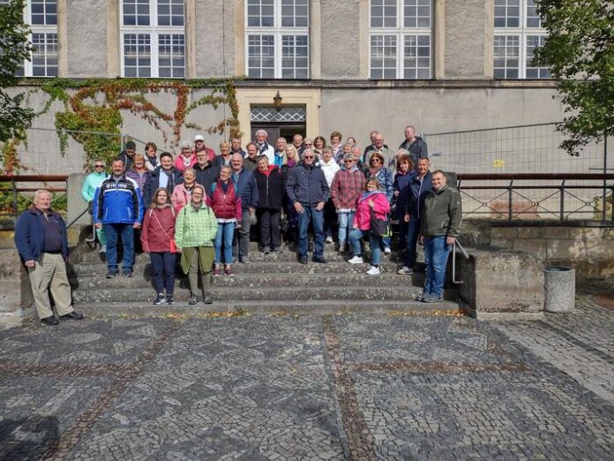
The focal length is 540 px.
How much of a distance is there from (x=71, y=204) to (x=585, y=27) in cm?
881

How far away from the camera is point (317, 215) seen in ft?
28.7

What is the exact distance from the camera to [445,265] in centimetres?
783

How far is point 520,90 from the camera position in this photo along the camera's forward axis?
48.4 ft

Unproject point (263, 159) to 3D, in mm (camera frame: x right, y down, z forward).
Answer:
(-724, -1178, 8953)

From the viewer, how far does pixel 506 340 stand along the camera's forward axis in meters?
6.44

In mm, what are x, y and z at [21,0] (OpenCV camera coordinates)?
(-4109, -3309, 7773)

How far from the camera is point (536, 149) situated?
13406mm

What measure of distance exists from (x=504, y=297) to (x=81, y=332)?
564 cm

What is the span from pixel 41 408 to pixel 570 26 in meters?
8.14

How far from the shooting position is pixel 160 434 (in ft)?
13.1

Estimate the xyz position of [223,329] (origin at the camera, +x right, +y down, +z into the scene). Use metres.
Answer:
(-1.06, 1.26, 6.86)

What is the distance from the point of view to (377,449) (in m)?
3.77

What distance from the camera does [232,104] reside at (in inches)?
567

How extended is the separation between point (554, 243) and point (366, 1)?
8.17 meters

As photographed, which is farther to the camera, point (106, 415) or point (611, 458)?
point (106, 415)

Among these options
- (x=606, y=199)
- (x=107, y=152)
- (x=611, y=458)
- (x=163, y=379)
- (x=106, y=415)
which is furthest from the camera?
(x=107, y=152)

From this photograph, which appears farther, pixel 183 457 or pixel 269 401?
pixel 269 401

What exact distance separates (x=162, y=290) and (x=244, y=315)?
1.32 m

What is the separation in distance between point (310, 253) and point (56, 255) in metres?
3.99

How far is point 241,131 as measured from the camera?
14469mm

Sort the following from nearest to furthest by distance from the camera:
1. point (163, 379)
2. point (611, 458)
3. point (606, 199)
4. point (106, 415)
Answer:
point (611, 458) < point (106, 415) < point (163, 379) < point (606, 199)

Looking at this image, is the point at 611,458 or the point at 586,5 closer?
the point at 611,458
